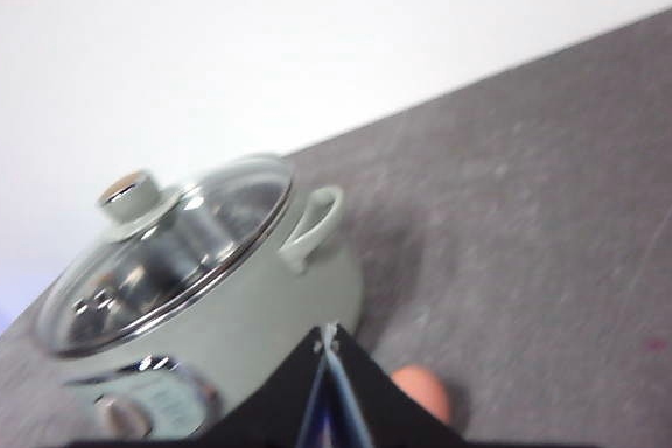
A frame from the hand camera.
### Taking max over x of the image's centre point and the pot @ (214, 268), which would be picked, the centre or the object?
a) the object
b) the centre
b

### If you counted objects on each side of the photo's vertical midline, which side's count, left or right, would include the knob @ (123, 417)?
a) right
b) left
b

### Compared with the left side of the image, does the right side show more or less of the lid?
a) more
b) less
b

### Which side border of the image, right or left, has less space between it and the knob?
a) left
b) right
a

